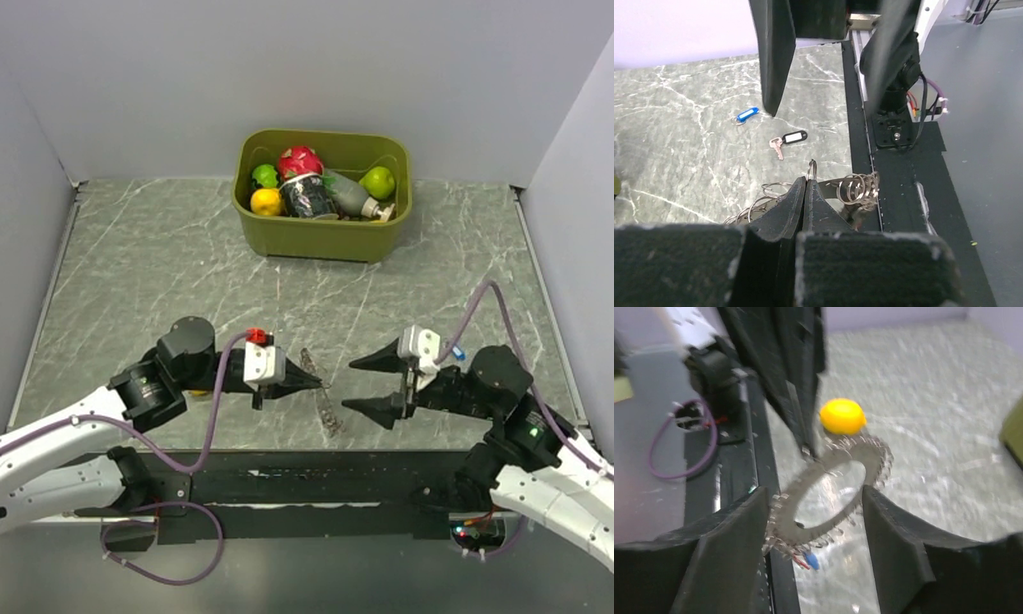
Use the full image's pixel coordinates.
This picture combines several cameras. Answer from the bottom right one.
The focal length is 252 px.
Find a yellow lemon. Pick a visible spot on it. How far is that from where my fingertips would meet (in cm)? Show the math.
Where the fingertips would meet: at (814, 490), depth: about 14.9 cm
Yellow lemon: at (842, 415), depth: about 46.5 cm
Ahead = object depth - fingertip depth = 46.5 - 14.9 = 31.6 cm
Right of the fingertips: about 4.1 cm
Down from the fingertips: about -9.9 cm
Straight-line distance = sqrt(ahead^2 + right^2 + down^2) = sqrt(31.6^2 + 4.1^2 + (-9.9)^2) = 33.4 cm
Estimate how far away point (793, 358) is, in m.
0.159
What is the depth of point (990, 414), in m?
0.550
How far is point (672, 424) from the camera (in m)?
0.507
